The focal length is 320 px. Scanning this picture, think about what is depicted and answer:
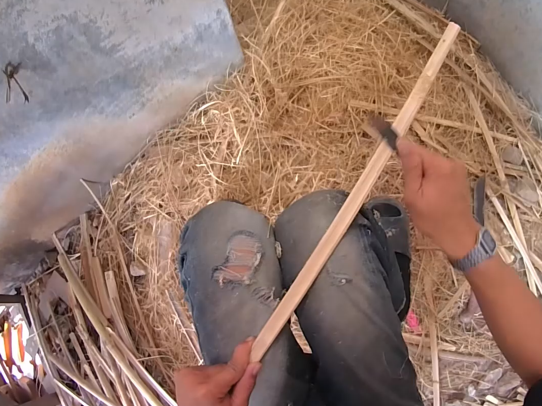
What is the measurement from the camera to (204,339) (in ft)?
1.166

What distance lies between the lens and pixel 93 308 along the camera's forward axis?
80.3 centimetres

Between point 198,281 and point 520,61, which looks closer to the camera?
point 198,281

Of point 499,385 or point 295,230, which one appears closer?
point 295,230

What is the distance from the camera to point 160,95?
74.1 cm

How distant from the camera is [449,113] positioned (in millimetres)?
763

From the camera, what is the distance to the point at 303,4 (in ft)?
2.658

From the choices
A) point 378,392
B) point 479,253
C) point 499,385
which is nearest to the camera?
point 479,253

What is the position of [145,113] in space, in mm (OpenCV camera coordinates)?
(-337, -228, 759)

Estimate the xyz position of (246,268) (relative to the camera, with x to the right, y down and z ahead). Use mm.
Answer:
(-26, 68, 322)

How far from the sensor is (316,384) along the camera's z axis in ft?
1.470

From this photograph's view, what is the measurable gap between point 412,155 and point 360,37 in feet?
2.139

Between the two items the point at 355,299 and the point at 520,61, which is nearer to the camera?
the point at 355,299

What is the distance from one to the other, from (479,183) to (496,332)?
0.553 metres

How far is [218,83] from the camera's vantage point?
818 millimetres

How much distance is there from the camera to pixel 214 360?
1.155ft

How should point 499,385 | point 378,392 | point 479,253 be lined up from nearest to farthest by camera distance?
point 479,253 → point 378,392 → point 499,385

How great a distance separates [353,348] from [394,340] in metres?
0.062

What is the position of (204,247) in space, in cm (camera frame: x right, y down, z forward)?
(-7.3, 4.8, 33.2)

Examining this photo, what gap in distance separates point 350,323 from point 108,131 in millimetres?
717

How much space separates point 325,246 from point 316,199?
0.207 feet

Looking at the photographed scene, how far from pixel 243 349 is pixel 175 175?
613mm

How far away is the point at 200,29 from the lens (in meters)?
0.623
